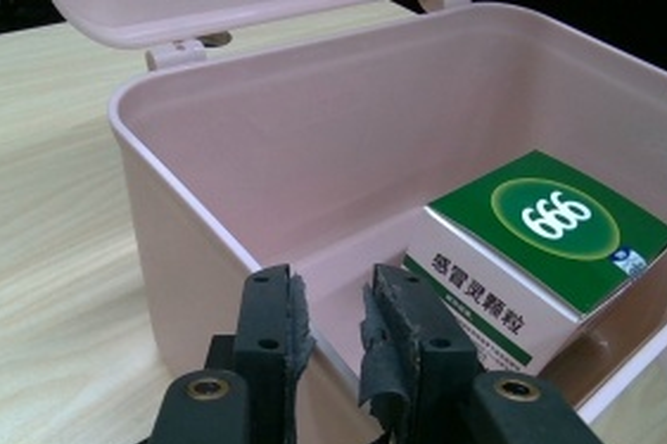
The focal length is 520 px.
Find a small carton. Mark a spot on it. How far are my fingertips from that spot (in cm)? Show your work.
Where the fingertips would meet: at (333, 319), depth: about 11.4 cm
Small carton: at (532, 243), depth: about 21.0 cm
Ahead = object depth - fingertip depth = 21.0 - 11.4 = 9.6 cm
Right of the fingertips: about 9.0 cm
Down from the fingertips: about -2.5 cm
Straight-line distance = sqrt(ahead^2 + right^2 + down^2) = sqrt(9.6^2 + 9.0^2 + (-2.5)^2) = 13.4 cm
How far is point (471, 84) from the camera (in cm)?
27.5
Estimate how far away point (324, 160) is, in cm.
25.4
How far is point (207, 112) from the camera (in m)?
0.20
